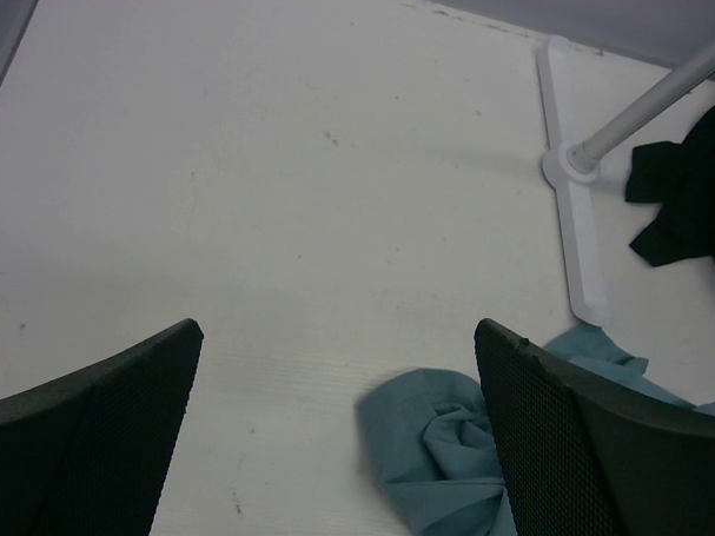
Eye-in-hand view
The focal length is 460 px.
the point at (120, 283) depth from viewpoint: 14.7in
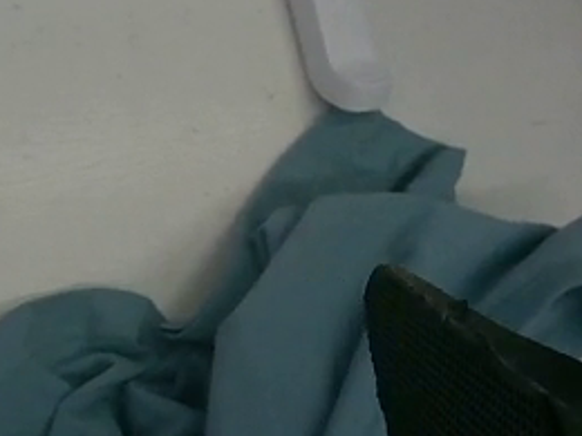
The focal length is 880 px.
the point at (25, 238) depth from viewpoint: 14.6in
